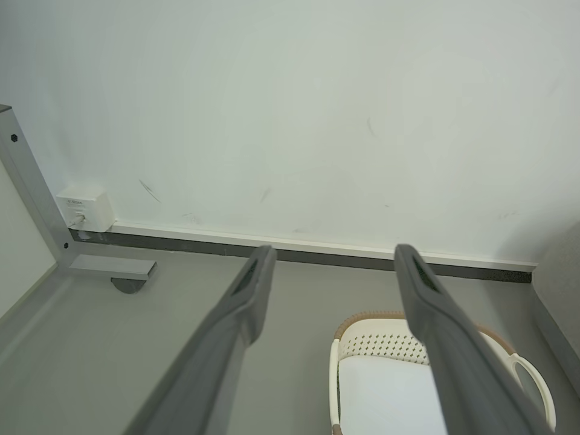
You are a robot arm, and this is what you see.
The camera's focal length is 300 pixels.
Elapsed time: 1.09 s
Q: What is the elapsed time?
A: The elapsed time is 1.09 s.
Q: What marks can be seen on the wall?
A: The wall has a few faint dark scuff marks on it.
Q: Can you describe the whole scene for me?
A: The view looks past two grey gripper fingers at a grey floor and a plain pale wall. A cream basket with a tan rim sits at the lower right, and a white box is mounted low on the wall at the left. Part of a metal-framed panel stands at the left edge.
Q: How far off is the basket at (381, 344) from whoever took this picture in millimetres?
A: 497mm.
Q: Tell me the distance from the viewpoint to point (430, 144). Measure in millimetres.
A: 574mm.
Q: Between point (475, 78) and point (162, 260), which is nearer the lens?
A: Point (475, 78).
